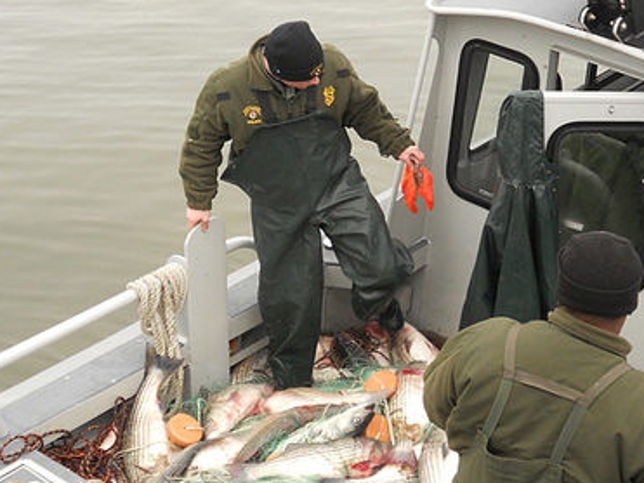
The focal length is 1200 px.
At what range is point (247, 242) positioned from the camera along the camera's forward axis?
5.94 meters

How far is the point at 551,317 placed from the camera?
3369 mm

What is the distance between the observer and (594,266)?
127 inches

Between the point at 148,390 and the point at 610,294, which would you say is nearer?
the point at 610,294

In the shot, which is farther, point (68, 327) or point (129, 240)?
point (129, 240)

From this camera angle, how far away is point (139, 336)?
5961 millimetres

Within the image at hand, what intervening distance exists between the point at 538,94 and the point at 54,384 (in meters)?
2.58

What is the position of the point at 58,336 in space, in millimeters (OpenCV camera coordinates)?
(-1057, 379, 4902)

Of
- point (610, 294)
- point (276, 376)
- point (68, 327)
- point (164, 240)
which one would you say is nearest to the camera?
point (610, 294)

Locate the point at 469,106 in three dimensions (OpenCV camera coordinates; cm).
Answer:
(75, -68, 603)

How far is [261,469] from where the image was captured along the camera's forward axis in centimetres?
524

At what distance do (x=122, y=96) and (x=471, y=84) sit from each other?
658cm

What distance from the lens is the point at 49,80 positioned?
481 inches

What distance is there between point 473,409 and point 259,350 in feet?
9.56

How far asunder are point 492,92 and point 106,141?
5.99m

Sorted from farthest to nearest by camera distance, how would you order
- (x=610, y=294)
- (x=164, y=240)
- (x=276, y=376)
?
(x=164, y=240) > (x=276, y=376) > (x=610, y=294)

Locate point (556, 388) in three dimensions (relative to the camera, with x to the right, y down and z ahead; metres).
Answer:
(0.64, 0.40, 3.27)

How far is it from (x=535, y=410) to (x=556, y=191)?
2250mm

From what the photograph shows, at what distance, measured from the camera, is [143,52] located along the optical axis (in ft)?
41.7

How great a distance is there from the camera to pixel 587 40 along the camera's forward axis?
17.3 ft

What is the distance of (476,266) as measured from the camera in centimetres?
561

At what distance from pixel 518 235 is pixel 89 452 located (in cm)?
214

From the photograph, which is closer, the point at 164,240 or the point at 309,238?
the point at 309,238
